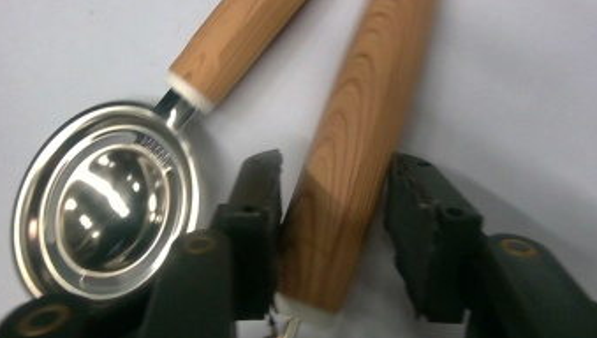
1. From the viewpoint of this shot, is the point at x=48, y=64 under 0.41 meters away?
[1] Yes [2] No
1
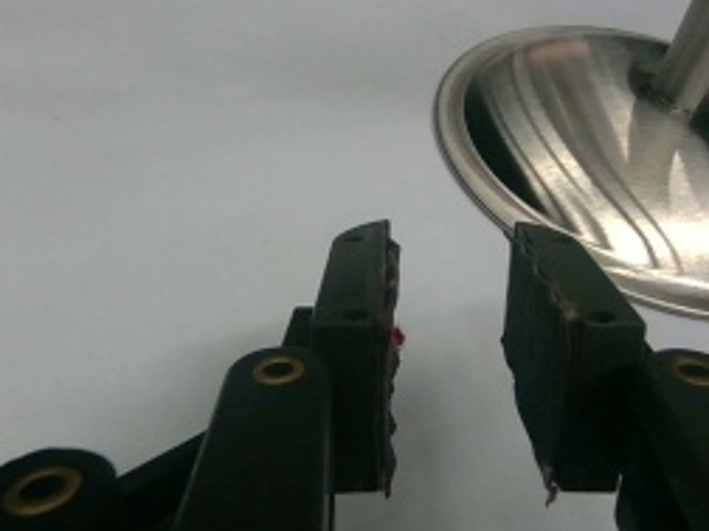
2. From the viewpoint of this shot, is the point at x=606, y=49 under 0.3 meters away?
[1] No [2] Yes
2
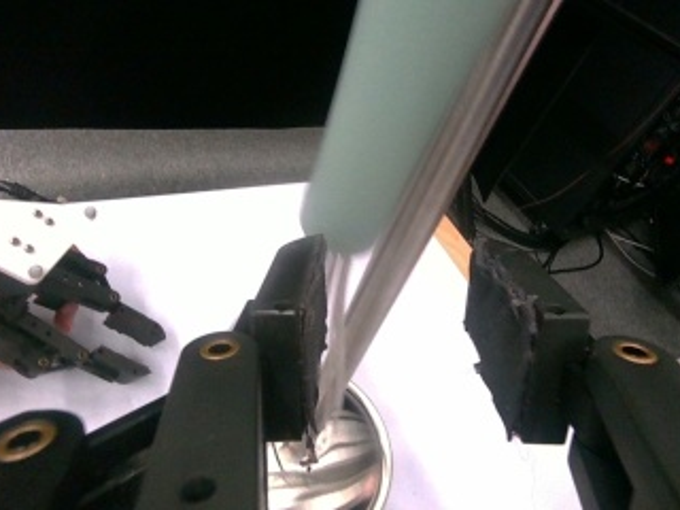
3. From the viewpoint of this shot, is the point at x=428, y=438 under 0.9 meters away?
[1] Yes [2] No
1
